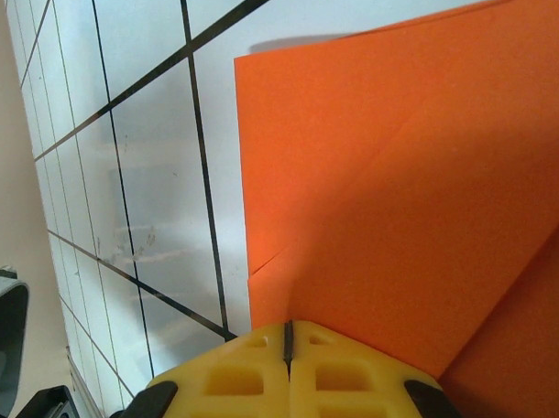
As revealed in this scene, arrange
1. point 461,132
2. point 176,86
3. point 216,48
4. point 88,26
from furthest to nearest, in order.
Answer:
point 88,26, point 176,86, point 216,48, point 461,132

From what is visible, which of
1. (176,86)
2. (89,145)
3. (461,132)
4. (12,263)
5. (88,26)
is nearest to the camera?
(461,132)

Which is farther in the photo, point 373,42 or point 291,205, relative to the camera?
point 291,205

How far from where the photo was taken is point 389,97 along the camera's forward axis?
0.211ft

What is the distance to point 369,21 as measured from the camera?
0.066 metres

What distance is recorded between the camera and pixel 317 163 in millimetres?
81

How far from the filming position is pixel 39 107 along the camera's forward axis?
0.398m

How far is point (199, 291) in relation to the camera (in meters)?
0.144

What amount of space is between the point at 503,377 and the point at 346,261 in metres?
0.034

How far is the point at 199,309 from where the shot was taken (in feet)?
0.482

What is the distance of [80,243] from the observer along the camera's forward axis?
337 mm

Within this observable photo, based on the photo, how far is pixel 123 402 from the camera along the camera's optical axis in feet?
0.996

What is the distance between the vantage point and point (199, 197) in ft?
0.429

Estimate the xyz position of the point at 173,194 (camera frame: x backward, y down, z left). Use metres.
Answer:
(-0.148, -0.006, 0.043)

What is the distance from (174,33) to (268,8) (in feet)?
0.175

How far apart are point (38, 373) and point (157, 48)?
0.621m

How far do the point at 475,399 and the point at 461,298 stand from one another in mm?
18

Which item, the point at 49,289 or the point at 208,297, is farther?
the point at 49,289

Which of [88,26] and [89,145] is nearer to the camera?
[88,26]

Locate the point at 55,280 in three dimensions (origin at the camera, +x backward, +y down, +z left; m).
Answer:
(-0.558, 0.111, 0.347)

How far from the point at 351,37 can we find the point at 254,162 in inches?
1.64

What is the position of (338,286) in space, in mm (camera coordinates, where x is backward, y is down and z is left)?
(-82, 18, -13)

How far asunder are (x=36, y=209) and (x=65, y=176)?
0.846 feet
